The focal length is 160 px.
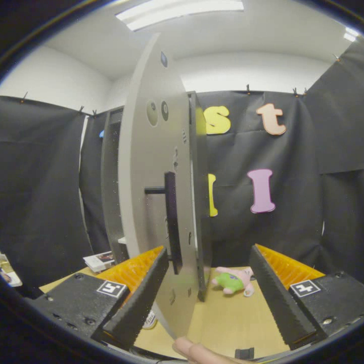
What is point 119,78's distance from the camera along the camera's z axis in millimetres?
1659

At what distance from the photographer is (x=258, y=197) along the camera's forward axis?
92.0cm

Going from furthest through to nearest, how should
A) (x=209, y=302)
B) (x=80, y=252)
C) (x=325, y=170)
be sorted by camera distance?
(x=80, y=252) → (x=325, y=170) → (x=209, y=302)

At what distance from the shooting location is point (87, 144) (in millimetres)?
1149

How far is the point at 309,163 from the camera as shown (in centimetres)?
81.4

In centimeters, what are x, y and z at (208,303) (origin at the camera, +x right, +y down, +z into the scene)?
(8.7, 60.5, 50.2)

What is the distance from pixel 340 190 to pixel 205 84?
1.428m

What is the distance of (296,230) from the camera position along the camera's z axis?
831 mm

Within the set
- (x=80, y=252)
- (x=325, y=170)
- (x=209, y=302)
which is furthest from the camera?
(x=80, y=252)

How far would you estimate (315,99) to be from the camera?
0.662 metres

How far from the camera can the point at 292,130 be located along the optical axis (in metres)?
0.850

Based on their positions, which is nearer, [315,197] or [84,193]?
[315,197]

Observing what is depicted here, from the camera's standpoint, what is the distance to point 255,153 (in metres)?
0.932

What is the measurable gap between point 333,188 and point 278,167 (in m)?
0.410

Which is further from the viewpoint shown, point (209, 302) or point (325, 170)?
point (325, 170)

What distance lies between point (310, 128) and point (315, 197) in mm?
555

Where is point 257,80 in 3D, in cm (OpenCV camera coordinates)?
(61.8, -104.3, 104.5)

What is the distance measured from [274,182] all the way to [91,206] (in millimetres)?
1309

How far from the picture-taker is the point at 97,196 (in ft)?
3.602

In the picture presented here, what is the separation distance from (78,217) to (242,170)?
4.147ft

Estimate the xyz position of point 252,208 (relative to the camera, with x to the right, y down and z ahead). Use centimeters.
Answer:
(43.4, 19.3, 92.4)

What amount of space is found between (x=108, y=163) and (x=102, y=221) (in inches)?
26.82

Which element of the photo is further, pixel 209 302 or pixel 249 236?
pixel 249 236
